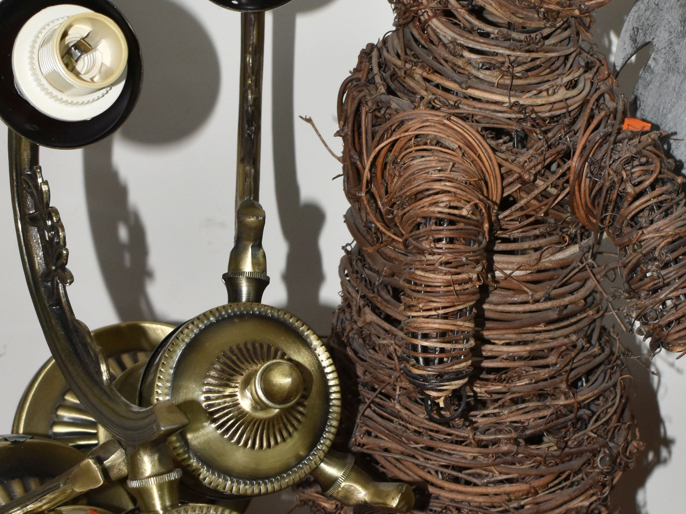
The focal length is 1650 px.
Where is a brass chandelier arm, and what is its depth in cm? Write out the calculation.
Pixel: (60, 306)
Edges: (9, 129), (132, 450)
Size in pixels = √((132 − 9)² + (450 − 129)²) = 344 px
Physical size ≈ 13.7 cm
Distance = focal length × physical size / size in pixels = 1650 × 13.7 / 344 = 65.7 cm
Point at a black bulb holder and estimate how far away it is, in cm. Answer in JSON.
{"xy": [6, 78], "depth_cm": 61.0}
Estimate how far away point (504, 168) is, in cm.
66.3
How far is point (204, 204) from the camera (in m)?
0.877
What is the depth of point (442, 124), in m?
0.649
